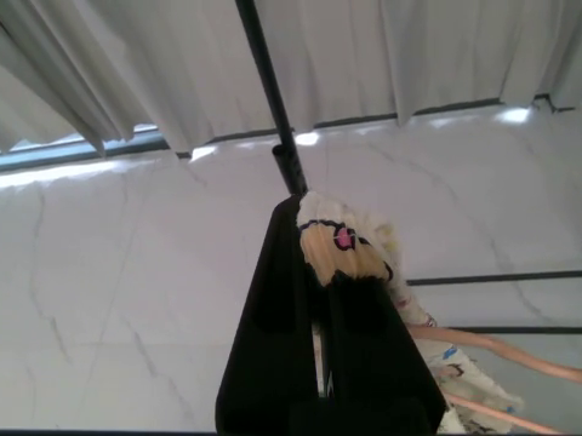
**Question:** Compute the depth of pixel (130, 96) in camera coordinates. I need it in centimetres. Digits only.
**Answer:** 155.7

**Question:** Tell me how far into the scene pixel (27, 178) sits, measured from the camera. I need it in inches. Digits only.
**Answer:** 73.7

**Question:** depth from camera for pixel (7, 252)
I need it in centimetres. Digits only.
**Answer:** 165.5

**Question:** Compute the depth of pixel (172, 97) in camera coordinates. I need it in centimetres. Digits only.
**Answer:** 153.6

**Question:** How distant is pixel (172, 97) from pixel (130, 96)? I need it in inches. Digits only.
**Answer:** 7.2

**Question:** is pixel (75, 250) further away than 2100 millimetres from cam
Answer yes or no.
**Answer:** no

